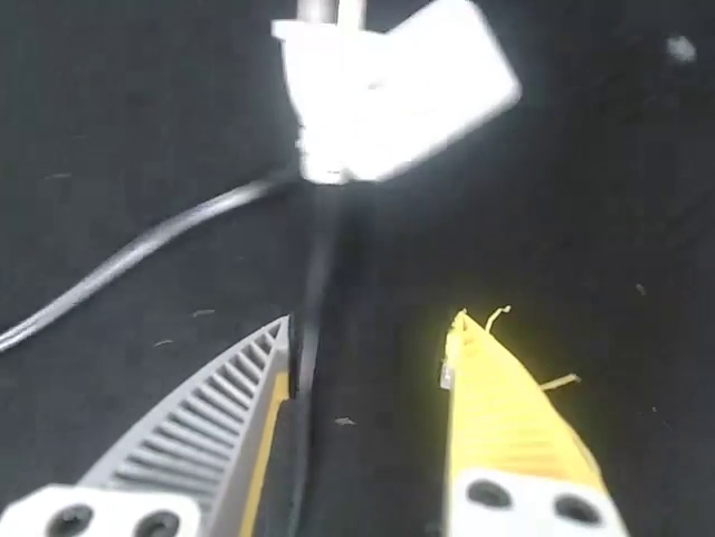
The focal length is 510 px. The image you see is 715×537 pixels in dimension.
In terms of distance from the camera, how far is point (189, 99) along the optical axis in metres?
0.16

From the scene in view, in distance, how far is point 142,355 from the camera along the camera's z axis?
0.535 feet

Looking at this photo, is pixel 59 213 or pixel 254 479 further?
pixel 59 213

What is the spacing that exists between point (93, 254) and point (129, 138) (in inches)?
1.49

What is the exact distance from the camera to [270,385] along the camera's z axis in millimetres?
108

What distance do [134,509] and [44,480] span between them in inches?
4.80

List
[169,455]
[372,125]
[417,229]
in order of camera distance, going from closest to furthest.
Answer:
[169,455]
[372,125]
[417,229]

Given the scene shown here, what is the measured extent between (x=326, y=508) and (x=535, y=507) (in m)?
0.12

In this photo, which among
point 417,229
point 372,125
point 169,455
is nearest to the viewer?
point 169,455

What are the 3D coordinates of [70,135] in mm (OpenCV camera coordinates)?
(-83, -38, 156)

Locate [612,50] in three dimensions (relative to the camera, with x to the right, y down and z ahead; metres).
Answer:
(0.085, -0.067, 0.162)

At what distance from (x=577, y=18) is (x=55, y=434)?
212 mm

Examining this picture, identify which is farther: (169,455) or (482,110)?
(482,110)

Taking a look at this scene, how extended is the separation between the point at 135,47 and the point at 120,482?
0.13 meters

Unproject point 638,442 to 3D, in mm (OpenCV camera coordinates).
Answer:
(101, 62, 175)

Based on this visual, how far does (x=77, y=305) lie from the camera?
16.0 cm

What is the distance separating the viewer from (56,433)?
16.3 cm

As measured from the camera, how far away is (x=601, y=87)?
0.16 m

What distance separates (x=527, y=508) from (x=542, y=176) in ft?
0.39

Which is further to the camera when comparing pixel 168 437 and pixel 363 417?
pixel 363 417

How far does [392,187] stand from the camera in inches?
6.42

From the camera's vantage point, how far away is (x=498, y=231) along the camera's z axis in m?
0.17

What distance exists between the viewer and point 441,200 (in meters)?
0.16
